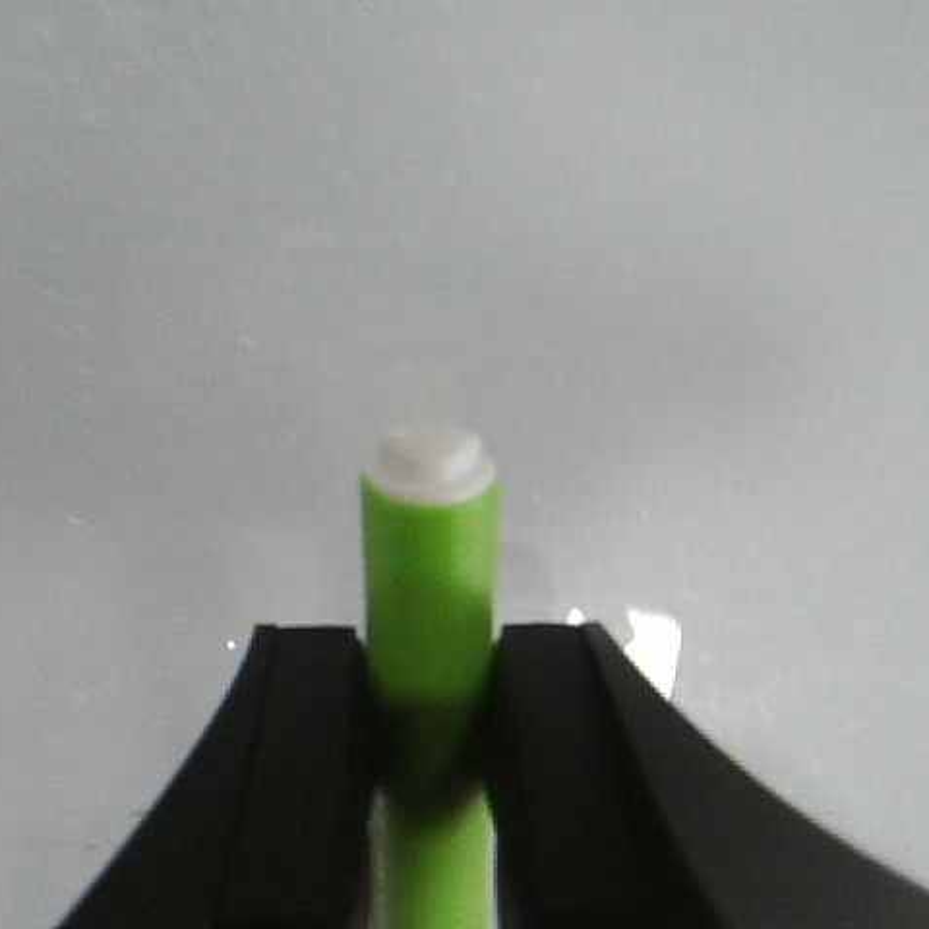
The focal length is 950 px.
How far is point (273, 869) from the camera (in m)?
0.075
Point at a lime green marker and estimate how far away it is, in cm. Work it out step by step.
Pixel: (430, 581)
Edges: (370, 677), (488, 677)
Apparent span = 488 - 370 = 118 px
True span ~ 1.3 cm
Depth = focal length * true span / apparent span = 950 * 1.3 / 118 = 10.5 cm
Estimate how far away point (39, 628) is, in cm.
15.9
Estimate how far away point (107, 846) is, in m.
0.167
